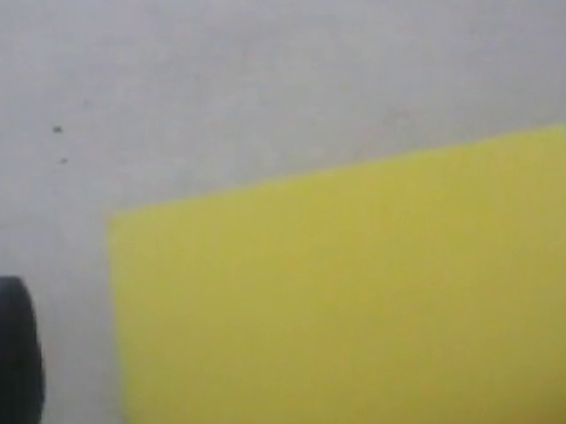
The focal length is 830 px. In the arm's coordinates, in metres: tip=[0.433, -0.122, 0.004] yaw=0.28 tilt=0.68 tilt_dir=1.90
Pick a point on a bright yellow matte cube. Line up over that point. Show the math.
Bright yellow matte cube: at (374, 379)
Spot straight below the gripper: (324, 361)
Gap right in the image ≈ 0.006 m
Gap up in the image ≈ -0.004 m
Image right, in the arm's axes = (cos(yaw), sin(yaw)) = (cos(0.28), sin(0.28)) = (0.961, 0.276)
Image up, in the arm's axes = (-sin(yaw), cos(yaw)) = (-0.276, 0.961)
Move = gap right × image right + gap up × image up = 0.006 × (0.961, 0.276) + (-0.004) × (-0.276, 0.961) = (0.007, -0.002) m
Target = tip + move = (0.433, -0.122) + (0.007, -0.002) = (0.440, -0.124) m
Length of the move = √(0.007² + (-0.002)²) = 0.007 m
Lined up before the move (within 0.02 m)? 0.007 < 0.02, so yes
